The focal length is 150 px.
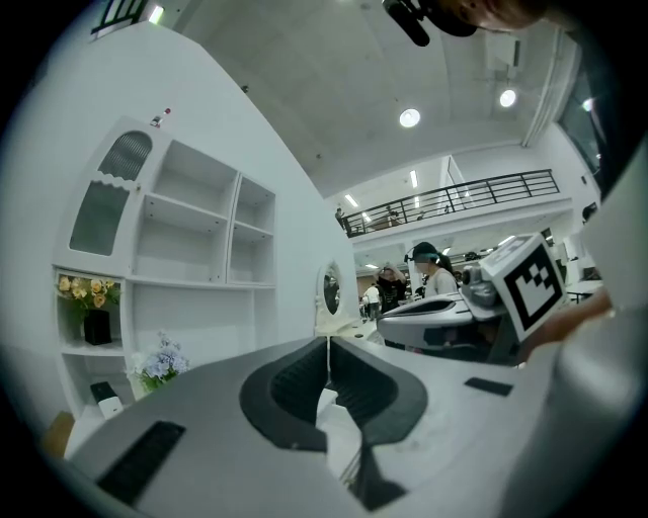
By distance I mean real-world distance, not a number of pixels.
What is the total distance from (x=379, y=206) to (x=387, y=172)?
4.832 feet

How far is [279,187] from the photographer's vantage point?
1354mm

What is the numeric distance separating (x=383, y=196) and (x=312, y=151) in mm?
3155

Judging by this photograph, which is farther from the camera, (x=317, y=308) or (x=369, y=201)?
(x=369, y=201)

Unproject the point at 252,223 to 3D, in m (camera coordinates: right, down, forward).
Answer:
(-0.541, -0.275, 1.038)

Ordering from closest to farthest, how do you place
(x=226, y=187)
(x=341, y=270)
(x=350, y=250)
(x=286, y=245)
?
1. (x=226, y=187)
2. (x=286, y=245)
3. (x=341, y=270)
4. (x=350, y=250)

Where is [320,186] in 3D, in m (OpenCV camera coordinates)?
(-0.224, -2.808, 5.446)

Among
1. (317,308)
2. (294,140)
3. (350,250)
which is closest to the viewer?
(317,308)

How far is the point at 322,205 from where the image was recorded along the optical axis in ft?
6.608

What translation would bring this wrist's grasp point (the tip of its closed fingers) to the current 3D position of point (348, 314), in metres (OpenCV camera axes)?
(0.291, 0.666, 1.842)

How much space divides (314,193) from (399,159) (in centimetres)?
415.7

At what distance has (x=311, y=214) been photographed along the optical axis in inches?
68.37

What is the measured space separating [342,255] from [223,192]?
5.682 ft

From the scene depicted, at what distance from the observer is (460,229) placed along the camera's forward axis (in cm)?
304.7

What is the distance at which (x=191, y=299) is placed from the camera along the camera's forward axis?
637 millimetres

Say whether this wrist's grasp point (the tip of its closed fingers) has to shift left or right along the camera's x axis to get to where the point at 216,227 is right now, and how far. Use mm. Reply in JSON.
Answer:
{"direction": "left", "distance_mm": 595}

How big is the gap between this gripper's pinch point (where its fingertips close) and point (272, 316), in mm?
832

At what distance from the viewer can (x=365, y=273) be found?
5.996m

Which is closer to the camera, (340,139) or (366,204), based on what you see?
(340,139)

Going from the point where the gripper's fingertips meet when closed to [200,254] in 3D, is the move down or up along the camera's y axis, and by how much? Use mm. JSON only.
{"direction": "up", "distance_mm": 86}

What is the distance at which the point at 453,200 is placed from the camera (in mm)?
3347

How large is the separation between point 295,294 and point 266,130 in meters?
1.756

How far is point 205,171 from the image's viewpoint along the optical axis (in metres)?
0.654

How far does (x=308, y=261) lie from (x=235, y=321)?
871 millimetres

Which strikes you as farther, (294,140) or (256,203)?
(294,140)

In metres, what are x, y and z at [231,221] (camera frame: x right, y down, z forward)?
(-0.470, -0.195, 0.671)

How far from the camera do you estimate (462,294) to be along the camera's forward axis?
0.474 feet
